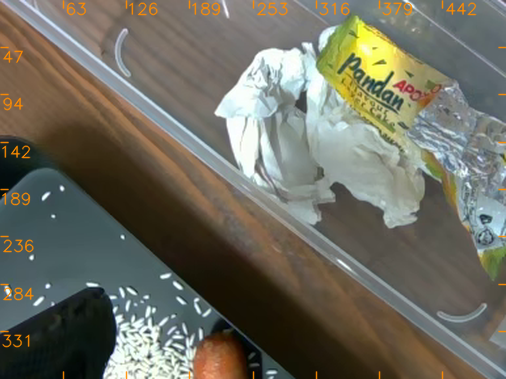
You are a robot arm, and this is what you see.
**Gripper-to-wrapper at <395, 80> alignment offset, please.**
47 mm right, 6 mm up

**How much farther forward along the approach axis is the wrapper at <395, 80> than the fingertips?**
about 164 mm

